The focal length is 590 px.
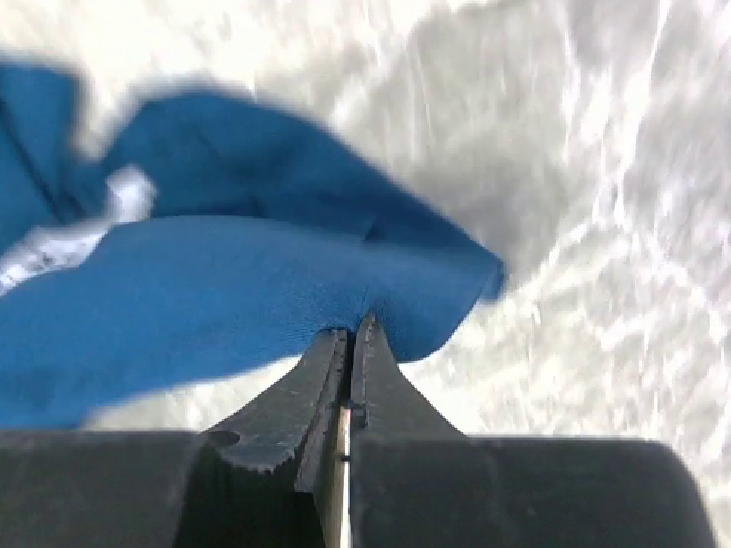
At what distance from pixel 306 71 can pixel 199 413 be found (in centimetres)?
27.5

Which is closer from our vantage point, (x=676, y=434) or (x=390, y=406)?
(x=390, y=406)

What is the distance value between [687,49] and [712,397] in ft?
0.778

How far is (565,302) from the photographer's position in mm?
408

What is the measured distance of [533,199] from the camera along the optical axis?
40.3cm

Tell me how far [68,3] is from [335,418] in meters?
0.478

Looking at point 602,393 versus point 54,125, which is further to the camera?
point 54,125

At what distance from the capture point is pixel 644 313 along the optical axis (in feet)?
1.313

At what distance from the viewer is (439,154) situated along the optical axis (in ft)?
1.345

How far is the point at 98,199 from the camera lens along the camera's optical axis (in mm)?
453

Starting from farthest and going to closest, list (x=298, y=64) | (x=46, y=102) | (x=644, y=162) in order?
(x=46, y=102) > (x=298, y=64) > (x=644, y=162)

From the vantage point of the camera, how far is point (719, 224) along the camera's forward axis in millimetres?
385

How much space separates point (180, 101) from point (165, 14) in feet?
0.217

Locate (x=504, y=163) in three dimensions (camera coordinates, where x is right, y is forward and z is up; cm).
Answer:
(9.7, 40.3, 7.7)

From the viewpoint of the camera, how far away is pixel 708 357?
39.6 centimetres

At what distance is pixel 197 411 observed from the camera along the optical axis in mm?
465

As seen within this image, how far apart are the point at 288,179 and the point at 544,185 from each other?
0.180 meters

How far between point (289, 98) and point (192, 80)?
0.253 feet

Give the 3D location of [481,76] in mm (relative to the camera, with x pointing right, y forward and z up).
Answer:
(80, 399, 137)

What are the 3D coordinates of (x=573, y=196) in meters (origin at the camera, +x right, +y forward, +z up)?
(0.143, 0.399, 0.054)

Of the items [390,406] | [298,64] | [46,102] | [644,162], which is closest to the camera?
[390,406]

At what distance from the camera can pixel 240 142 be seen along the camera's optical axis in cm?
42.5
